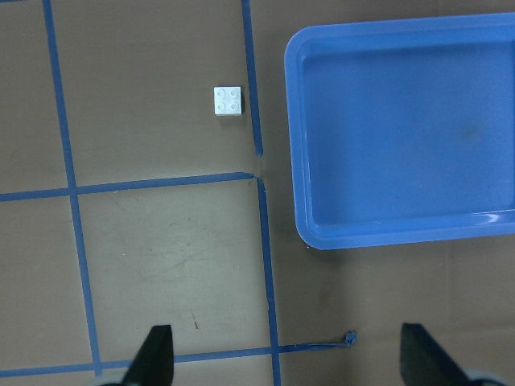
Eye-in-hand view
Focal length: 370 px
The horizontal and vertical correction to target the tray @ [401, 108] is 165 mm right and 131 mm up.
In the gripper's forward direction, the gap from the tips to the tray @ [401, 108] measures 332 mm.
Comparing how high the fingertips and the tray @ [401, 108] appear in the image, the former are lower.
